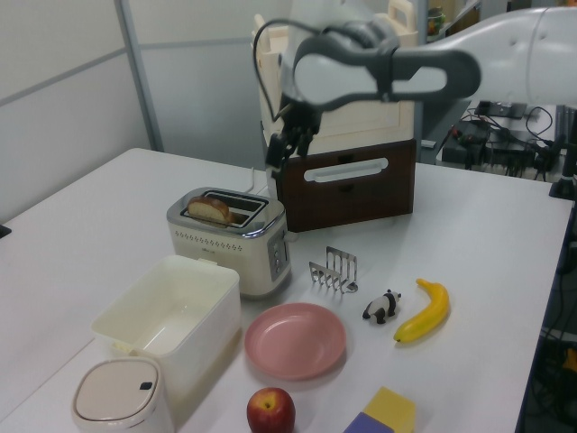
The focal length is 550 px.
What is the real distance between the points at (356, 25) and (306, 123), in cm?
19.5
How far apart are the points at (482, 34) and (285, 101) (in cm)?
36.2
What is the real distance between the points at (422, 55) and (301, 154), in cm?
43.8
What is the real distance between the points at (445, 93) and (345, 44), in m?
0.16
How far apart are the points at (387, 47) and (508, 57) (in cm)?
20.3
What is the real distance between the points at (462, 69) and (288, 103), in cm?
34.2
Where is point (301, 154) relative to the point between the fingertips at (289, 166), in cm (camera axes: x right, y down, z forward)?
2.3, -2.5, 2.7
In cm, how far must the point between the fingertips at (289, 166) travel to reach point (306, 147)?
5.0
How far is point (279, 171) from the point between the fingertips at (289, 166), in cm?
5.6
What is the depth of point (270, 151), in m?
0.95
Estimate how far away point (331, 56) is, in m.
0.72
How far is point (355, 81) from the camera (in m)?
0.71
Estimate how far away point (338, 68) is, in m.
0.72
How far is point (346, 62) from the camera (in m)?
0.71
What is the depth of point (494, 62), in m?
0.64
